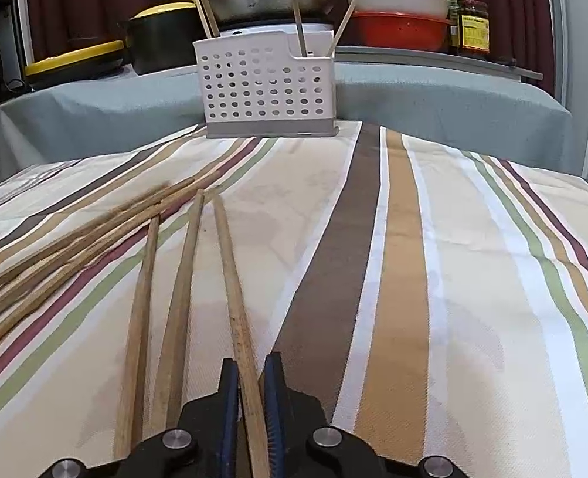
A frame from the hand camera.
Between the red bowl located at x=400, y=30 and the holder located at x=267, y=81, the greater distance from the camera belongs to the red bowl.
As for the spot at x=17, y=65 and the spot at x=117, y=403, the farther away is the spot at x=17, y=65.
The spot at x=223, y=431 appears at a camera distance of 3 inches.
Between the spot at x=377, y=122 and the spot at x=159, y=342, the one lying at greater depth is the spot at x=377, y=122.
